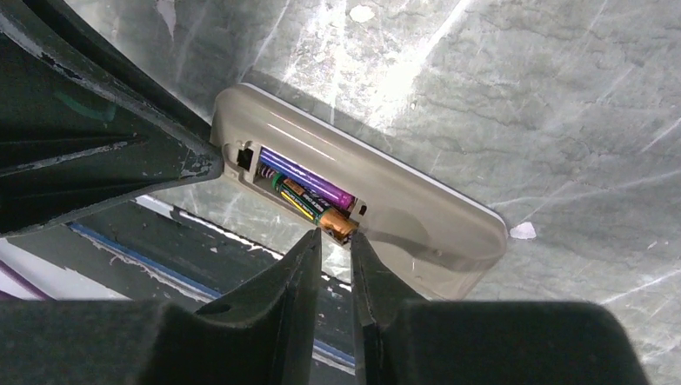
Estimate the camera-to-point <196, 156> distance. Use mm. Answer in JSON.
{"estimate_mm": 152}

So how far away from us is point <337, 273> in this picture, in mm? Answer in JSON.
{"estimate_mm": 207}

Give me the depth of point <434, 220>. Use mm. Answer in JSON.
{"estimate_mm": 142}

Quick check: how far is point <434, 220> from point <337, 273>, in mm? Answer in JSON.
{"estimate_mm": 82}

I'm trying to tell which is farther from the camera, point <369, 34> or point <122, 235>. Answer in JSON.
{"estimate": "point <122, 235>"}

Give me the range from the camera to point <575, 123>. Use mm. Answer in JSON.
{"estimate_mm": 125}

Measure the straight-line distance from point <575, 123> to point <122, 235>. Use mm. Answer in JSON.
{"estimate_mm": 278}

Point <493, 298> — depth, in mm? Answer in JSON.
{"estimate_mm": 176}

